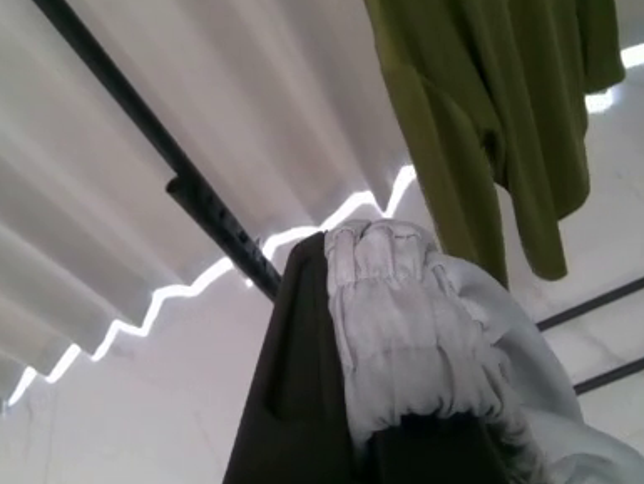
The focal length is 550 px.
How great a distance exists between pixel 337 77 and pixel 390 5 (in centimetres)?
84.3

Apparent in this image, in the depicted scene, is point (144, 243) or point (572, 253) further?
point (144, 243)

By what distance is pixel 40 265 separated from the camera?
132.8cm

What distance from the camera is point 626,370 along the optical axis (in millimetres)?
965

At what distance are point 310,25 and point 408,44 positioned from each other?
767mm

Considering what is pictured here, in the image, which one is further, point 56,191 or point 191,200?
point 56,191

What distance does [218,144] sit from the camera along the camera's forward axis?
1243mm

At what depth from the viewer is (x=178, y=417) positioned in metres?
1.292

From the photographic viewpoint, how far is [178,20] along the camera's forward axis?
3.422 feet

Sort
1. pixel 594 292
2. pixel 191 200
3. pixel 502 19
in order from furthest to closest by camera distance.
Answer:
pixel 594 292, pixel 191 200, pixel 502 19

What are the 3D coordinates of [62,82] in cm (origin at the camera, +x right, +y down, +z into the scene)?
(-52.1, -31.9, 106.0)

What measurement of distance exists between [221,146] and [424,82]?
88.8cm

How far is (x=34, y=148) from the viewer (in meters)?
1.134

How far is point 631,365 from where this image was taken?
966 mm

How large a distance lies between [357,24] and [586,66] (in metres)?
0.547

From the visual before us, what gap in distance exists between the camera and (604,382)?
96.5 centimetres

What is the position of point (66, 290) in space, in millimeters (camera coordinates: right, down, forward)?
(-689, 130, 1404)

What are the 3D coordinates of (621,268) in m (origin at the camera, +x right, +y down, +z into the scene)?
(0.575, 0.053, 1.077)

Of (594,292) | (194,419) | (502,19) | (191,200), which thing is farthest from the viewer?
(194,419)

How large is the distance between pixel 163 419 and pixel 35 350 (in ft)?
1.636

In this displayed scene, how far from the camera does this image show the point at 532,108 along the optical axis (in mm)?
584

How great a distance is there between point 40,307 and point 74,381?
256 mm

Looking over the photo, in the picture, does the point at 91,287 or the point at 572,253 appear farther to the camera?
the point at 91,287
